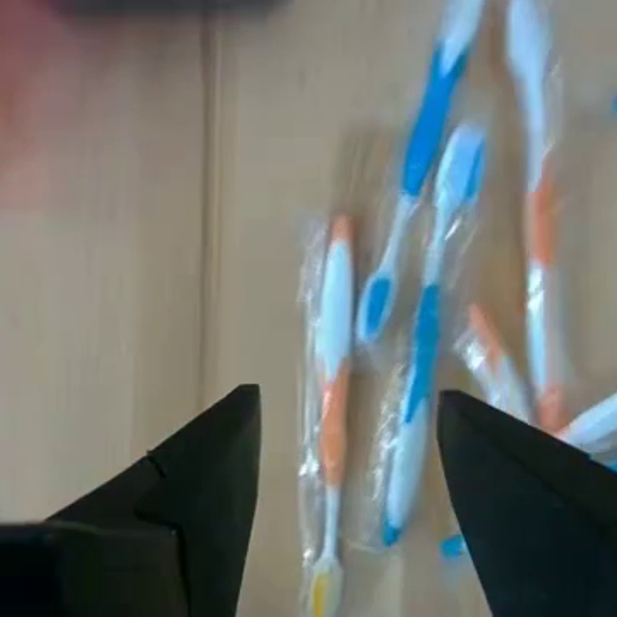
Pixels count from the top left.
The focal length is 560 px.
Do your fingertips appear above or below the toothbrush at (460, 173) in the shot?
Below.
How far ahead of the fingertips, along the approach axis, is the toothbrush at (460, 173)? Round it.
0.13 metres.
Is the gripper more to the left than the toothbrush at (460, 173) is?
Yep.
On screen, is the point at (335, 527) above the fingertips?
Nope.
